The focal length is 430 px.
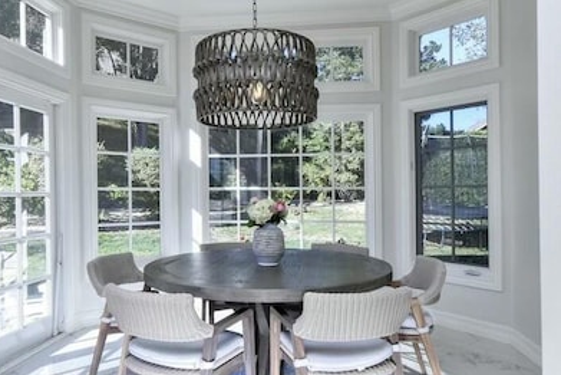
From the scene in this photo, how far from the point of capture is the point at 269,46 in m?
2.45

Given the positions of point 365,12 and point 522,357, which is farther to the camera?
point 365,12

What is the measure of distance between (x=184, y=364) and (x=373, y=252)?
110 inches

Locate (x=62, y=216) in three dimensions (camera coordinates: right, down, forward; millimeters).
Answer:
(-1851, 243, 3504)

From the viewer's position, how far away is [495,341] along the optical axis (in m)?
3.62

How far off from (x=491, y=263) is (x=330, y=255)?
1.49 meters

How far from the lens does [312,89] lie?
8.71ft

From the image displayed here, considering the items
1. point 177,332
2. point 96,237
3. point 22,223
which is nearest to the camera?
point 177,332

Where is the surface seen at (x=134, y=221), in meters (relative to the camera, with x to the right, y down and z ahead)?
(-1.43, 0.33, 4.08)

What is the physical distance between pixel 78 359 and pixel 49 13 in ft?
9.11

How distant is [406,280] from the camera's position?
10.0 ft

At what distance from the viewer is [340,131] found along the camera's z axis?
440 centimetres

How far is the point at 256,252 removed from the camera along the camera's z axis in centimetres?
264

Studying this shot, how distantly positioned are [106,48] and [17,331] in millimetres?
2567

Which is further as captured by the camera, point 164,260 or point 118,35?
point 118,35

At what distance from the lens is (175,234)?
4.27 metres

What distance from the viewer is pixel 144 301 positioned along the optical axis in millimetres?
1786

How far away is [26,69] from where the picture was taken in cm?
307

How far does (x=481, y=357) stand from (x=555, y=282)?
2946 millimetres

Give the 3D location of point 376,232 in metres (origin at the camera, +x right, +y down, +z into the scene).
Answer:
(0.91, 0.43, 4.32)

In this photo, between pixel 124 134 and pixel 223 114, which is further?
pixel 124 134

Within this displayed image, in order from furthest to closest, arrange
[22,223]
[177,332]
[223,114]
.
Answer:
[22,223], [223,114], [177,332]

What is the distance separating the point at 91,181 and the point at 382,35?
3.08 meters
